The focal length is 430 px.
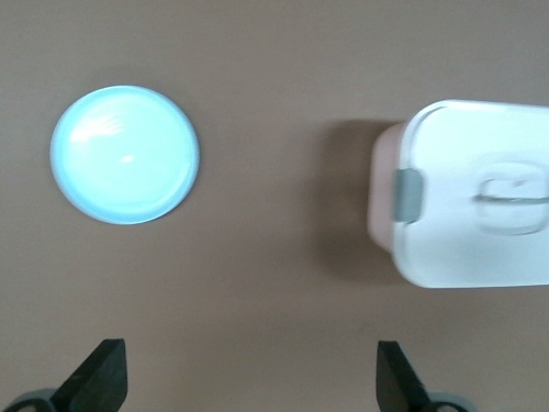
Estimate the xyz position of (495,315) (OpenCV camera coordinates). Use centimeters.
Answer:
(39.6, 19.6, 75.4)

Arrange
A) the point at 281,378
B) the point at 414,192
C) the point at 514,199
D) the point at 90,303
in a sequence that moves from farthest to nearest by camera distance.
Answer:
1. the point at 281,378
2. the point at 90,303
3. the point at 514,199
4. the point at 414,192

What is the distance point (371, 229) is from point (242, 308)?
23.3 centimetres

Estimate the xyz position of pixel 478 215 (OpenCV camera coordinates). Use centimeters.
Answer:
(26.3, 1.3, 54.5)

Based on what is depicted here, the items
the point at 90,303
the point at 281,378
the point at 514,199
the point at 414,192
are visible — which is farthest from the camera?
the point at 281,378

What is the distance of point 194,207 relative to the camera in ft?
2.031

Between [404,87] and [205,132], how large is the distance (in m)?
0.317

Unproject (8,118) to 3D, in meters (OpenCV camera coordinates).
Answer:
(-0.348, -0.115, 0.554)

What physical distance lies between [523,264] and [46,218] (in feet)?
2.134

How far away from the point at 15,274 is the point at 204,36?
0.417m

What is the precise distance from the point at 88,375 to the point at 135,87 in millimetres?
505

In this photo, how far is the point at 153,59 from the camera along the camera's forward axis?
0.582 meters

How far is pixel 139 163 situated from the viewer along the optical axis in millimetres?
591

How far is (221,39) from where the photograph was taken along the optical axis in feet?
1.960

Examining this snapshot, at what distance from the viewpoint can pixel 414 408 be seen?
0.114 metres

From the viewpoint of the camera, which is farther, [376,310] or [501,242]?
[376,310]

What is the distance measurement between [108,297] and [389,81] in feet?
1.735

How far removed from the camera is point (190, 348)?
643mm

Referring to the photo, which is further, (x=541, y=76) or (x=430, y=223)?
(x=541, y=76)

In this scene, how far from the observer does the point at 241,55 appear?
60.6cm

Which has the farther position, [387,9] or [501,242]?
[387,9]

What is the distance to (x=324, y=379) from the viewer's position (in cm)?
69.7

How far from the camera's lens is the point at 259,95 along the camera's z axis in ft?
2.028
